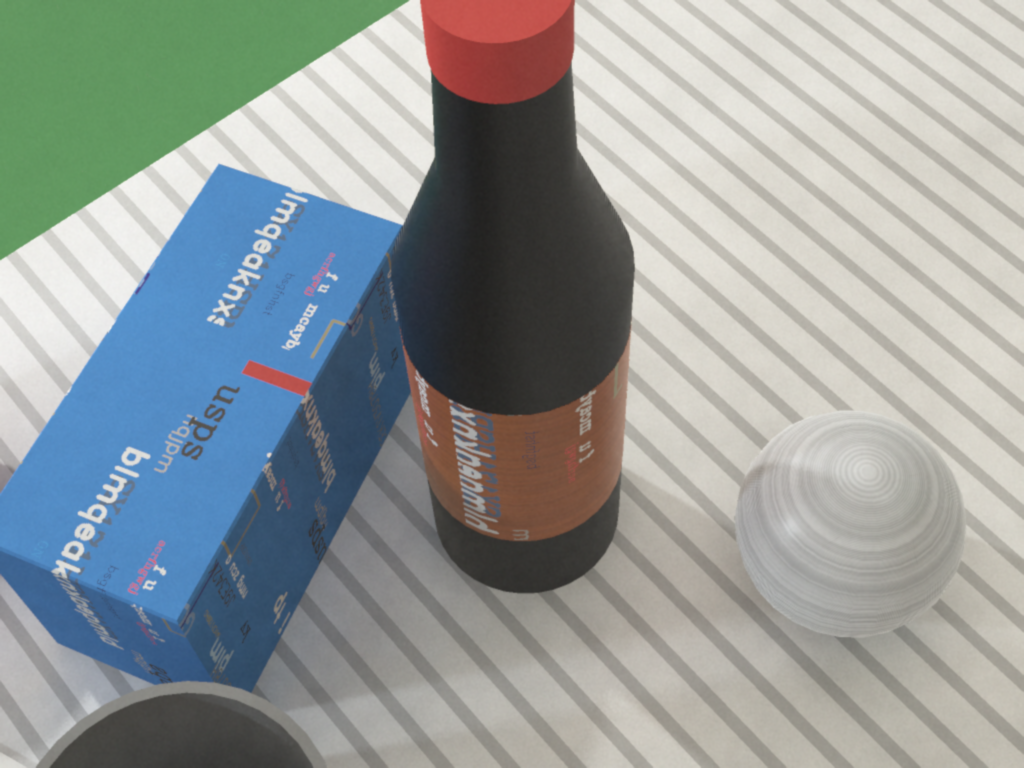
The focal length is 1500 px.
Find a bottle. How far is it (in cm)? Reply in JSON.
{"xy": [514, 303], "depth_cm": 34.1}
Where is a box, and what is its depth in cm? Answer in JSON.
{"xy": [213, 438], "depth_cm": 41.3}
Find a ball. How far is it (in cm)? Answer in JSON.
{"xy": [850, 523], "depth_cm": 41.2}
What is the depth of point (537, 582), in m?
0.465
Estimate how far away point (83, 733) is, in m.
0.371
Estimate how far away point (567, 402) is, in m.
0.373
